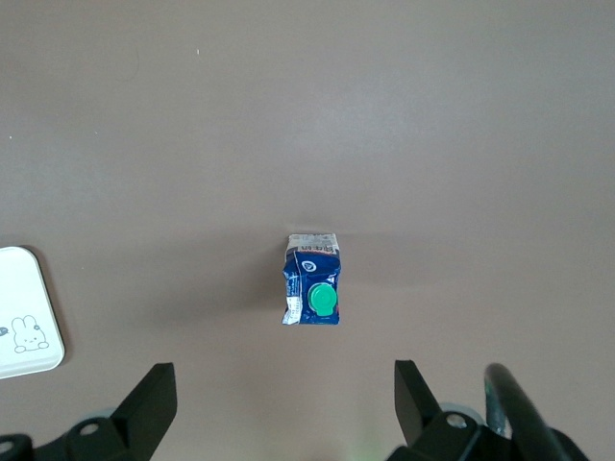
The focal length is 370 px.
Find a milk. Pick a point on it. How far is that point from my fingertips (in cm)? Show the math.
Where the fingertips would meet: at (285, 367), depth ~ 16.4 cm
Milk: at (312, 293), depth ~ 41.5 cm
Forward = object depth - fingertip depth = 41.5 - 16.4 = 25.1 cm
Right of the fingertips ~ 1.4 cm
Down from the fingertips ~ 0.9 cm
Total distance = sqrt(forward**2 + right**2 + down**2) = sqrt(25.1**2 + 1.4**2 + 0.9**2) = 25.2 cm
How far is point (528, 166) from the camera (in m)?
0.59
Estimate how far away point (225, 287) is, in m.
0.62
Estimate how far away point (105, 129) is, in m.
0.58
